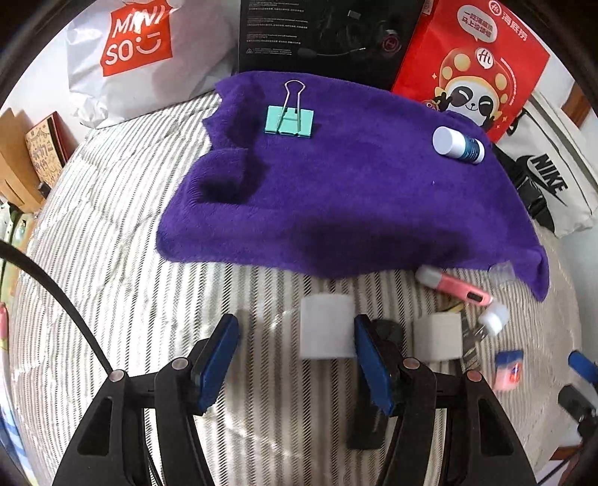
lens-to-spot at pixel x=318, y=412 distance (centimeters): 10.7
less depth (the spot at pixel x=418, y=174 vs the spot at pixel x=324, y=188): spot at pixel x=324, y=188
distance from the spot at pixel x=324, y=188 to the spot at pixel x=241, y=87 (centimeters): 13.5
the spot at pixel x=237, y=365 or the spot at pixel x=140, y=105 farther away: spot at pixel x=140, y=105
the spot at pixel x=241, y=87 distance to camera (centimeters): 17.2
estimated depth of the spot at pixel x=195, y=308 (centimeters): 12.4
